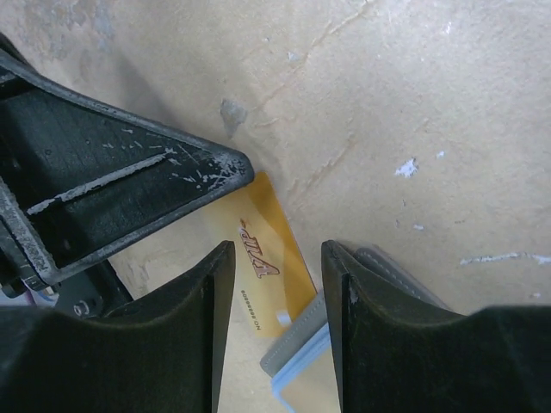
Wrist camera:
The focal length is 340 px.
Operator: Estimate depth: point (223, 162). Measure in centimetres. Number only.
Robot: 13.2
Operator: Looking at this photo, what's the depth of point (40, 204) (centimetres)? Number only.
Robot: 10.6
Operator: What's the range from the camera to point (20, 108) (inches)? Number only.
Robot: 4.3
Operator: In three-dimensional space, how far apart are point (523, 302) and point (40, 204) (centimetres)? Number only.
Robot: 16.4
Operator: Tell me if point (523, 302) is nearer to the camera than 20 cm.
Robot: yes
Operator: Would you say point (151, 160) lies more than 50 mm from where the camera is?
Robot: yes
